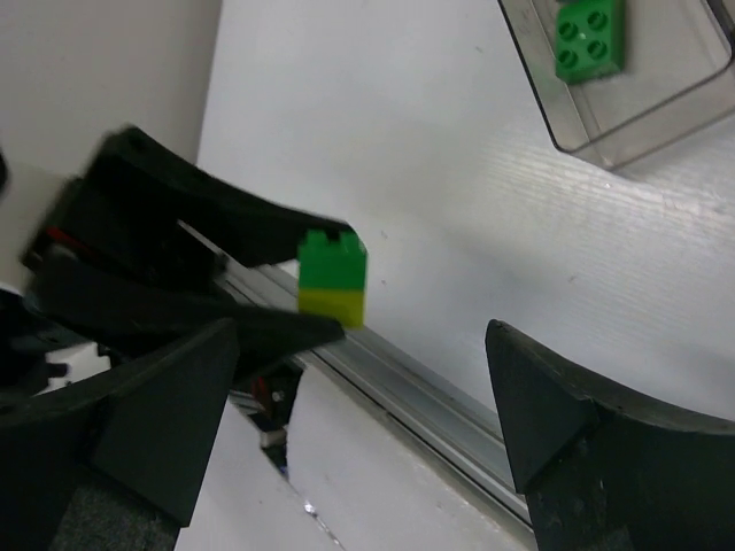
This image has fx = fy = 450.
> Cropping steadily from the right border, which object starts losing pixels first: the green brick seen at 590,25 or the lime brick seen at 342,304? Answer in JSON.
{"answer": "the green brick"}
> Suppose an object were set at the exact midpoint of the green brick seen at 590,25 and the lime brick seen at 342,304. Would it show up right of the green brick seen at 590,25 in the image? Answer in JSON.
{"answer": "no"}
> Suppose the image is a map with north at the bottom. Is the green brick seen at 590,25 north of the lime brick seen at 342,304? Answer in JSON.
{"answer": "no"}
